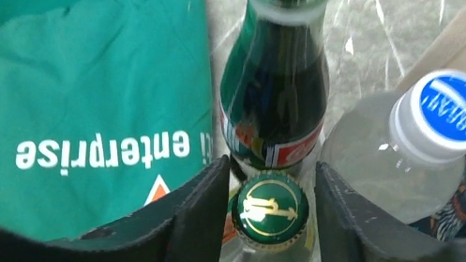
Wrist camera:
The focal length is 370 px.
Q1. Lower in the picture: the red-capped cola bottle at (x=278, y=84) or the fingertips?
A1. The fingertips.

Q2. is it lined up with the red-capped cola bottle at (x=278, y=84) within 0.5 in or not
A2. Nope.

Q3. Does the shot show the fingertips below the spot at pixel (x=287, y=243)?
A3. Nope.

